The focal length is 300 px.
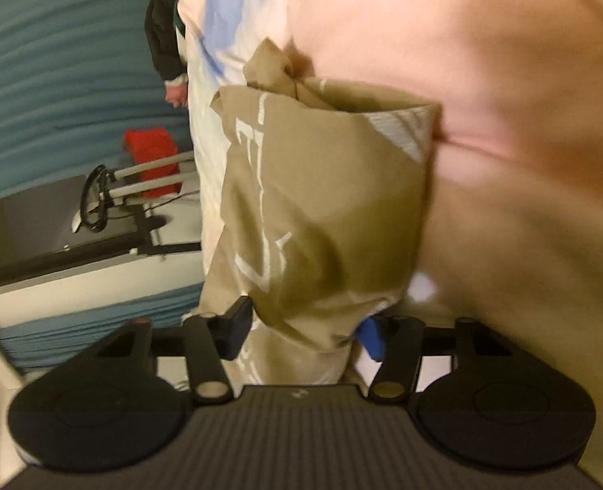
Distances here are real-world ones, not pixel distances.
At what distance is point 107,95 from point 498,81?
1.594m

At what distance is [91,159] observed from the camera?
1.212 m

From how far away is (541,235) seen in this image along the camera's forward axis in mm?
66

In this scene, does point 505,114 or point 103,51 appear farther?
point 103,51

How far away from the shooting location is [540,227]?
0.066 m

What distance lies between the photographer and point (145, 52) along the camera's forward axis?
108.6 centimetres

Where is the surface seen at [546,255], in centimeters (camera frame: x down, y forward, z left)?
(0.4, 6.6, -7.0)

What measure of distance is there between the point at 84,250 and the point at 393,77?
213.2cm

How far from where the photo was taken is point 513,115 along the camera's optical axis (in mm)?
63

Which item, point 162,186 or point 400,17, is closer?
point 400,17

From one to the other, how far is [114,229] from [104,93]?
2.953ft

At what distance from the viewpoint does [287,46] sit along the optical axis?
15.9 centimetres

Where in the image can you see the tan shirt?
(325,207)

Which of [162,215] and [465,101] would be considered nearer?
[465,101]

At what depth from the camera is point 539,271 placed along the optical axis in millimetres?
69

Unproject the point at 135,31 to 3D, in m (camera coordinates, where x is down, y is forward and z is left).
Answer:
(-1.000, 0.999, 0.792)

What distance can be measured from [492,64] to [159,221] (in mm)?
1815

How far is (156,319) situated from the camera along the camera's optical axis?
6.151ft
